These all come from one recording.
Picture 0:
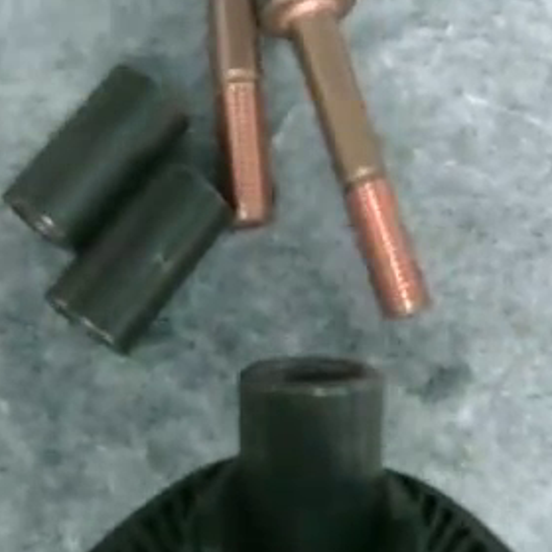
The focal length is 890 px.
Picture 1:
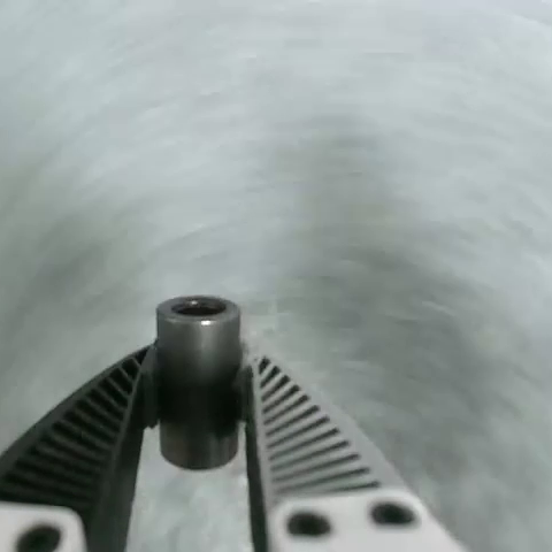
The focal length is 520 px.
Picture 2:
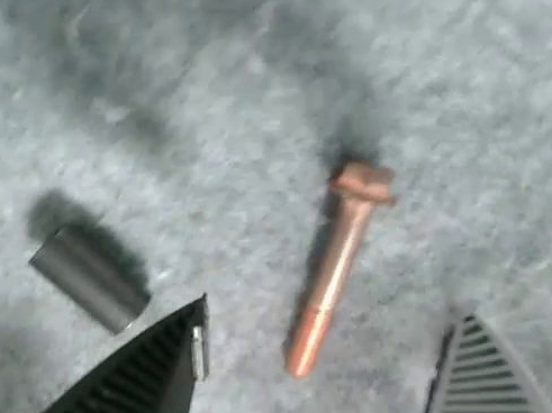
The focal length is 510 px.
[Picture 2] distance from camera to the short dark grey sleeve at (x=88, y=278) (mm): 144
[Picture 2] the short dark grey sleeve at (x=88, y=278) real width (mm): 16
